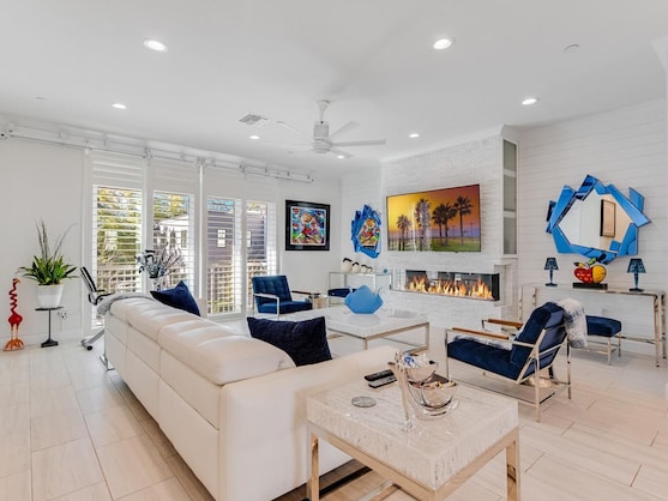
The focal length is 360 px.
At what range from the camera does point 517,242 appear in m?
5.38

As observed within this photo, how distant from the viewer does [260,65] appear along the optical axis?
127 inches

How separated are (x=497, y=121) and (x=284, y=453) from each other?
4.68 meters

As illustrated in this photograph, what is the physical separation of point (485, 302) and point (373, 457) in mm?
4417

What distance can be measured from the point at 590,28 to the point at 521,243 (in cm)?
310

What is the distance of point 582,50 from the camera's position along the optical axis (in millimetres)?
3103

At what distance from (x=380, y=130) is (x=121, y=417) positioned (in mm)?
4327

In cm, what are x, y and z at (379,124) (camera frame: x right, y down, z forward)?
(59, -164, 474)

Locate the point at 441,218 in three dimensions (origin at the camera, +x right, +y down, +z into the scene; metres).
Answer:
(1.67, -0.50, 5.72)

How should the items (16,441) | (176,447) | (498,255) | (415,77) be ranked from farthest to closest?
(498,255)
(415,77)
(16,441)
(176,447)

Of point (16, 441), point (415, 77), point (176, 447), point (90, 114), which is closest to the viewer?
point (176, 447)

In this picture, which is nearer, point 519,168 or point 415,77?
point 415,77

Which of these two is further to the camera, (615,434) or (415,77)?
(415,77)

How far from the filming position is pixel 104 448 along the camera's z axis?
221cm

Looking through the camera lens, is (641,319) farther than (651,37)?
Yes

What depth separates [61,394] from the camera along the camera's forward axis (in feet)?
9.90

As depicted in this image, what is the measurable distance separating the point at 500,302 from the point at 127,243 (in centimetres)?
544

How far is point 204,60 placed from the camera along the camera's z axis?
312cm

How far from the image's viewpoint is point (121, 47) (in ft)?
9.50

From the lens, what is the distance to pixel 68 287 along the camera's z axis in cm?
481

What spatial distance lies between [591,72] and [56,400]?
556 cm

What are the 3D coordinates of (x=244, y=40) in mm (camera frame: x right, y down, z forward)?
(-712, -1658, 2841)

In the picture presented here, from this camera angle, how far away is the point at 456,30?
2.78m
